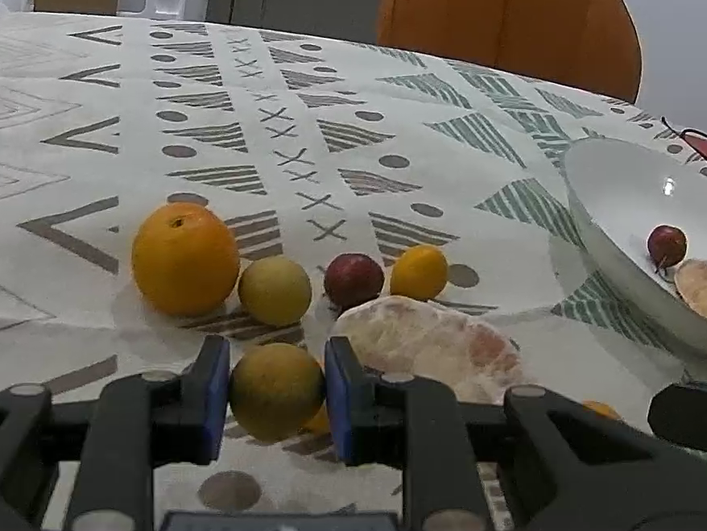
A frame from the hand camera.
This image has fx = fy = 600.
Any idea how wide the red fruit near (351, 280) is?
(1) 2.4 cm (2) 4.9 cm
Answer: 1
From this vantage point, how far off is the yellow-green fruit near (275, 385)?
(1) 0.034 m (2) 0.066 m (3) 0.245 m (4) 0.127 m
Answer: 4
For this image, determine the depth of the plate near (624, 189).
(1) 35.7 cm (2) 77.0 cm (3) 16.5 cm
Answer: 1
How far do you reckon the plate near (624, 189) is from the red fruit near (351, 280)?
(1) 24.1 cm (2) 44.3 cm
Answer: 1
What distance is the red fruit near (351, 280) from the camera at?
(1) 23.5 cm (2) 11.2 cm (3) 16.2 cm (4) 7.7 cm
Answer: 1
